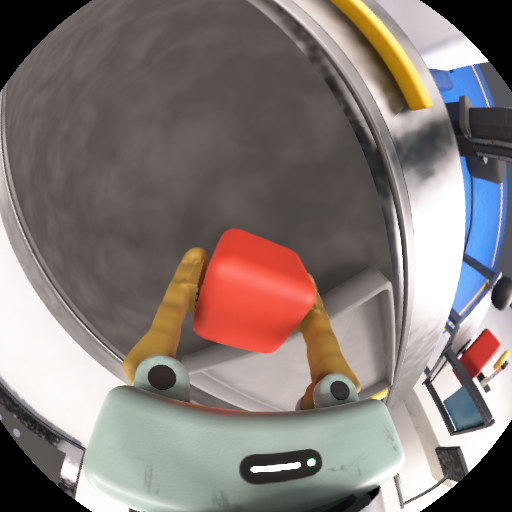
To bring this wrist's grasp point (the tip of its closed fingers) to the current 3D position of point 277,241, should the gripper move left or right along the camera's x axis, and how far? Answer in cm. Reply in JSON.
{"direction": "right", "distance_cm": 2.5}

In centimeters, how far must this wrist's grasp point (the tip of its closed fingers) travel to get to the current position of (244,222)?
5.3

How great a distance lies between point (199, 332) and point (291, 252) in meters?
0.079

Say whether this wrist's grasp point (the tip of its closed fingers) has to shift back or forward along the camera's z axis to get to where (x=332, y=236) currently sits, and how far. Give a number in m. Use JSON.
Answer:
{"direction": "forward", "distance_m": 0.033}

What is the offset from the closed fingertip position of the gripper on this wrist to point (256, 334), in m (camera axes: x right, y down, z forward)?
(0.005, 0.027, -0.039)

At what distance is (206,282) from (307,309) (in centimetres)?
5.3

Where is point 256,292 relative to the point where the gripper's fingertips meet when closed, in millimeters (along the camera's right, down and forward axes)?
(5, 0, -52)

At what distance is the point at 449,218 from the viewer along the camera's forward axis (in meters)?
0.169

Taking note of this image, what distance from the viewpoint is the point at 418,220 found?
0.172 m

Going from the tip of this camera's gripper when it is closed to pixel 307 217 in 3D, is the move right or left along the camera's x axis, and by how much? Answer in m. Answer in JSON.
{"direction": "right", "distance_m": 0.052}

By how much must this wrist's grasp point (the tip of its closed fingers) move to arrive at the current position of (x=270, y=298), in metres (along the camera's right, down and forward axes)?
(0.012, 0.003, -0.050)

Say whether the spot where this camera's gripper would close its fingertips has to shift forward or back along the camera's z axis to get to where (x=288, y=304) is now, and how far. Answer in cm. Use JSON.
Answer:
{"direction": "back", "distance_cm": 4.8}

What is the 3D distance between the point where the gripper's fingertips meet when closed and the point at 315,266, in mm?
81

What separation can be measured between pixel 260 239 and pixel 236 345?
0.069m

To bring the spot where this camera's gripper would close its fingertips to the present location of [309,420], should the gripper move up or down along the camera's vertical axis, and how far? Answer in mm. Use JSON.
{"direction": "down", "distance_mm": 25}

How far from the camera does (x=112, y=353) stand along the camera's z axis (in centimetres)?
24.9

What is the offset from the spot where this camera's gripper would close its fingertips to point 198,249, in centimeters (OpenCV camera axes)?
(-3.3, -2.1, -1.6)

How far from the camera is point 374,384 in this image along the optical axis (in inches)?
13.08

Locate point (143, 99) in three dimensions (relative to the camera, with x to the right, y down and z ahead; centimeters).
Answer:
(-10.5, -14.6, 10.3)

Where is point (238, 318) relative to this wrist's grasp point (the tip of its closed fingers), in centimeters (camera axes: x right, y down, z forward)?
(-0.4, 1.5, -4.5)
